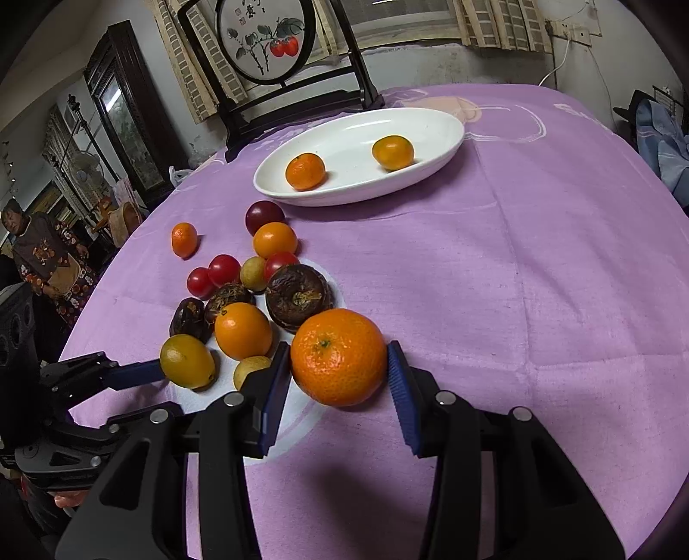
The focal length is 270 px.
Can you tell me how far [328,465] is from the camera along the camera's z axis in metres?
0.11

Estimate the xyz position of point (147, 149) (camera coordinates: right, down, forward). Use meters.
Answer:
(-1.186, -0.805, 1.145)

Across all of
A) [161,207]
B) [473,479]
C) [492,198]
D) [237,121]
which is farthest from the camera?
[237,121]

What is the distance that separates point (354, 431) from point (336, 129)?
0.40 m

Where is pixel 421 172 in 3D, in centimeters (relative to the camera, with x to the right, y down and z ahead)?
(6.6, -9.0, 19.9)

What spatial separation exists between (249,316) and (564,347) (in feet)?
0.59

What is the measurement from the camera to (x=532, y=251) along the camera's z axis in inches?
5.61

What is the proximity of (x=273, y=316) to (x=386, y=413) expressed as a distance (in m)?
0.09

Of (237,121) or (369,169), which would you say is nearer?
(369,169)

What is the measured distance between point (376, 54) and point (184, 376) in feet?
3.83

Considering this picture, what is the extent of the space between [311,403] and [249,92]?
4.569 ft

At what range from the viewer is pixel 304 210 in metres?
0.26

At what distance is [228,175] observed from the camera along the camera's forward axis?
17.19 inches

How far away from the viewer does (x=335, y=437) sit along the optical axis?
0.12 m

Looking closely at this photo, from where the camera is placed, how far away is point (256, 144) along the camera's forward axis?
0.53 metres

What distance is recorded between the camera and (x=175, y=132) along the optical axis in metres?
1.24

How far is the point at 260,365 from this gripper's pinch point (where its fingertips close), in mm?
48

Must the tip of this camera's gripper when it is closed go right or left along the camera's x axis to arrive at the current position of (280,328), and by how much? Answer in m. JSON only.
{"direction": "left", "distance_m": 0.042}

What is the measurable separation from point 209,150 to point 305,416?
1.69m

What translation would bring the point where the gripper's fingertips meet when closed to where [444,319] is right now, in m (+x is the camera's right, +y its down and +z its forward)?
(0.056, -0.015, 0.010)

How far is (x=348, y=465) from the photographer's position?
0.346ft

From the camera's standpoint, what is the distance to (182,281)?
10.21 inches

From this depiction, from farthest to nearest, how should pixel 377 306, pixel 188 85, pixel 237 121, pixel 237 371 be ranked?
pixel 188 85
pixel 237 121
pixel 377 306
pixel 237 371

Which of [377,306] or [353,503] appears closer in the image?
[353,503]

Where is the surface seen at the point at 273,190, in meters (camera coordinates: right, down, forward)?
(-0.078, -0.105, 0.286)

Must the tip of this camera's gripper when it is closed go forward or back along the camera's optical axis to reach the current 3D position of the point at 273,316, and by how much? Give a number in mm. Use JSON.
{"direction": "forward", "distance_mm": 32}

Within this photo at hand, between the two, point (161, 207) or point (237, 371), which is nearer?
point (237, 371)
